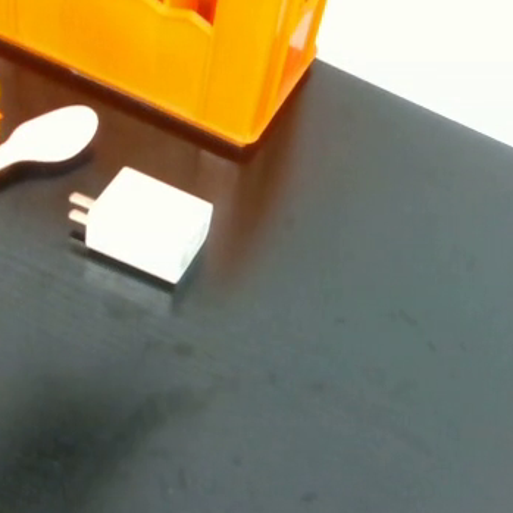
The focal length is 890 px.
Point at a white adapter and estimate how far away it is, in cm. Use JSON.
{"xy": [149, 225], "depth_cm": 48.7}
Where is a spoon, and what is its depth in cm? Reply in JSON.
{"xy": [53, 137], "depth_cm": 53.3}
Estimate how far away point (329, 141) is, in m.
0.630
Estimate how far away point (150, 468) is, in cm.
42.6
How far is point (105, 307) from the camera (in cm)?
47.8
